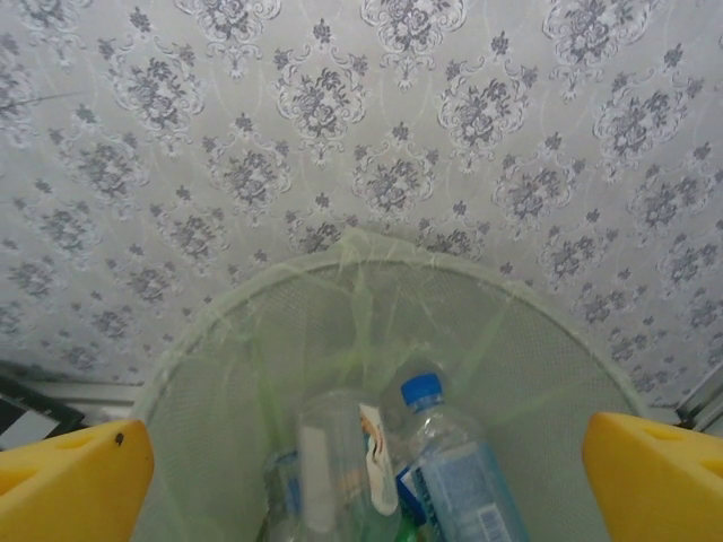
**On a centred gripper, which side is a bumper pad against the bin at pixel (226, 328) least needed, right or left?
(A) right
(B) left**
A

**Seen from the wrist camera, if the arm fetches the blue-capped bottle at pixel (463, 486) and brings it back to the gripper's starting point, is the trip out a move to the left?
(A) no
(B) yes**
A

